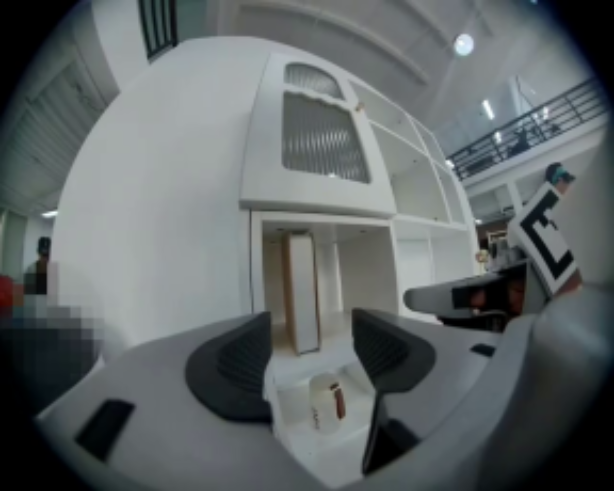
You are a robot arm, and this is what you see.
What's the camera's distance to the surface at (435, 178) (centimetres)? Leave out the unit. 46.8
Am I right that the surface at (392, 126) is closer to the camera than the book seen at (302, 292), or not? no
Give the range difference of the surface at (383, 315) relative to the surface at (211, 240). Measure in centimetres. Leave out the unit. -28.4
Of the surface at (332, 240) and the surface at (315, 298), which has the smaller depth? surface at (315, 298)
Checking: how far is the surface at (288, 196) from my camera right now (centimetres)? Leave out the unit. 19.8
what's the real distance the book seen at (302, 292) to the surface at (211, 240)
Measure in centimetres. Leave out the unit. 29.1
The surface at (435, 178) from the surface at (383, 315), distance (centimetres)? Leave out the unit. 71.2
